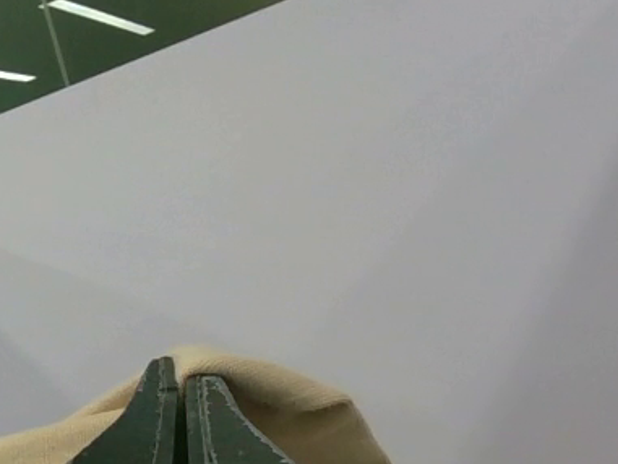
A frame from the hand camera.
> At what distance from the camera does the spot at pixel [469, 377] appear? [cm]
83.1 centimeters.
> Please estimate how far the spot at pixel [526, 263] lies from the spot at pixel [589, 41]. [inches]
9.1 inches.
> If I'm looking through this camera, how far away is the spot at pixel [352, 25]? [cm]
82.8 centimeters.
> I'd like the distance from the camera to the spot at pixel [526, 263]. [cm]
80.7 centimeters.
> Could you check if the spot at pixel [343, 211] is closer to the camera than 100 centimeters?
Yes.
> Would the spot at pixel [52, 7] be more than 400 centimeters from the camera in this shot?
No.
